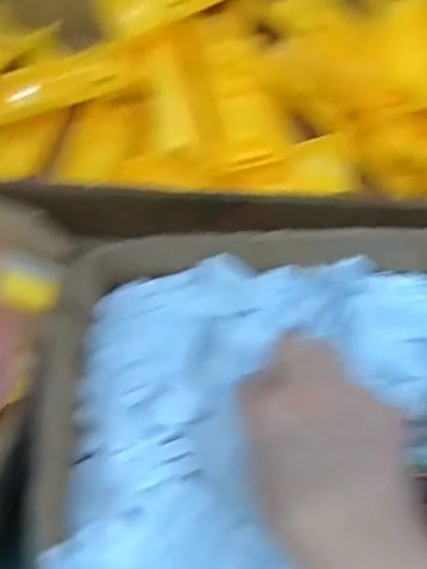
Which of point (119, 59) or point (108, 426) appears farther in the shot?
point (119, 59)

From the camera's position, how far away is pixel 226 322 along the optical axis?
0.36 metres

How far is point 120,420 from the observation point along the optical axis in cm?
34.1

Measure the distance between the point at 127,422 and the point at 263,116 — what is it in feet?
0.77

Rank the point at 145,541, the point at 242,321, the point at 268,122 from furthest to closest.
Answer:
1. the point at 268,122
2. the point at 242,321
3. the point at 145,541

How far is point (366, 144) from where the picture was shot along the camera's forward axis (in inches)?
15.97

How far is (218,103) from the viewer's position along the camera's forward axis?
0.42 metres

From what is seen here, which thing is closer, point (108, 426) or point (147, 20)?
point (108, 426)

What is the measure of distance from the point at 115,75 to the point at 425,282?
0.28 metres

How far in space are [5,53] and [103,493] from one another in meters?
0.35

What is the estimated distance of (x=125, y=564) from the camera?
0.32 m

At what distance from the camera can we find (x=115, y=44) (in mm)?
458

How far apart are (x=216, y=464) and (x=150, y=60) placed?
30.0 centimetres

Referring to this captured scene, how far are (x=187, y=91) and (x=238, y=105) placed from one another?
0.128 feet

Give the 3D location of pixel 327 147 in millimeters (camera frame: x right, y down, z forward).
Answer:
(83, -99, 417)

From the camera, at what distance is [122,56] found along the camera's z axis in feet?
1.48

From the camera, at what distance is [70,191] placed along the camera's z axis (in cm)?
36.7

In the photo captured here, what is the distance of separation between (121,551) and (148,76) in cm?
32.6

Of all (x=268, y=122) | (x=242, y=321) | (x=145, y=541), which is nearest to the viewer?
(x=145, y=541)

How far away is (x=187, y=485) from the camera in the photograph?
0.32m

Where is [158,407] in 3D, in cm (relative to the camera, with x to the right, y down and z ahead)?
(-3.2, 7.2, 34.1)

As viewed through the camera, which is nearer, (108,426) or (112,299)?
(108,426)

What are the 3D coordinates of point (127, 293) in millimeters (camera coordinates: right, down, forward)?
(-55, 6, 379)
